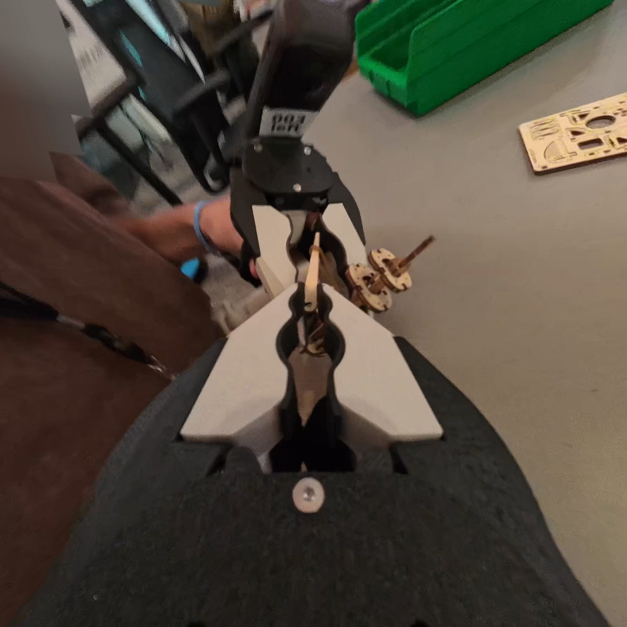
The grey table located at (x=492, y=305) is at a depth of 22 centimeters.
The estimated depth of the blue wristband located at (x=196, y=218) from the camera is 27 centimeters.
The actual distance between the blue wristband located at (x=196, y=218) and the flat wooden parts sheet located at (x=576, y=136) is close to 39 centimeters.
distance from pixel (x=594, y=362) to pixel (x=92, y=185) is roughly 51 centimeters
